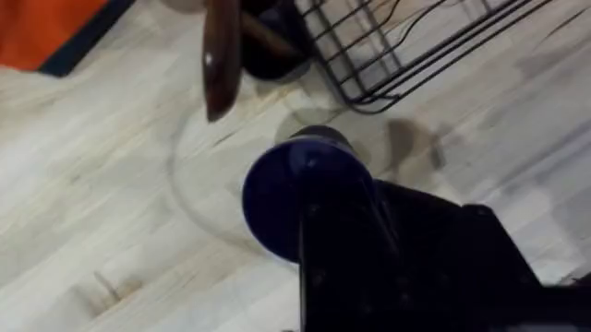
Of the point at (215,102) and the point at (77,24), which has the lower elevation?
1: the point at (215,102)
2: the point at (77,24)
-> 2: the point at (77,24)
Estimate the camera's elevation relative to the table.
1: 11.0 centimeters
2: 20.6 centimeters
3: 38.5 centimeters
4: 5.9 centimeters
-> 3: 38.5 centimeters
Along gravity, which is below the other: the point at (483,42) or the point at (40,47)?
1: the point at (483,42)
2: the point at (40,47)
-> 1: the point at (483,42)
